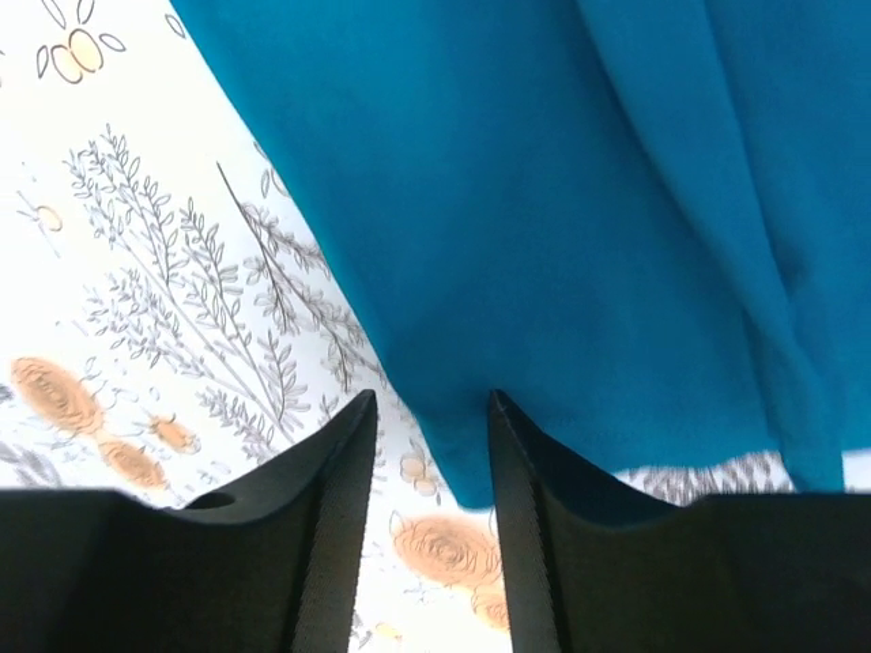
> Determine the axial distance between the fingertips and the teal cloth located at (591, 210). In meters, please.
0.017m
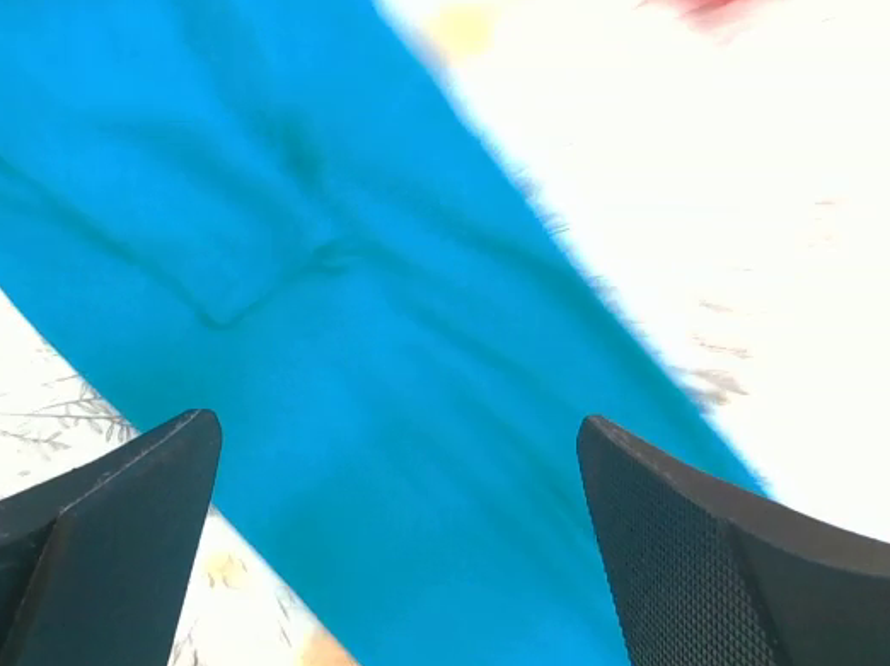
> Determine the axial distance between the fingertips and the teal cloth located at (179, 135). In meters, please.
0.163m
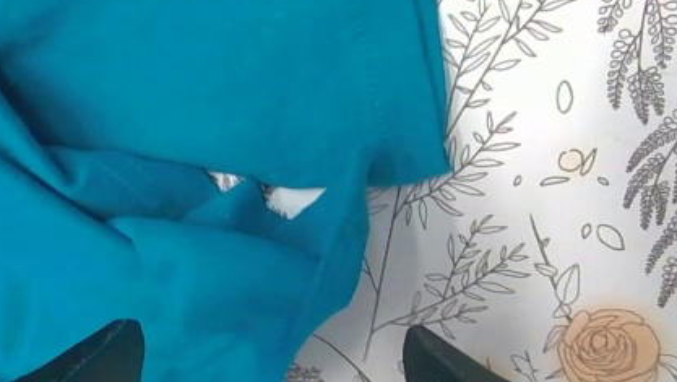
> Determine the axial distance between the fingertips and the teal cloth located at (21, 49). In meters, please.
0.097m
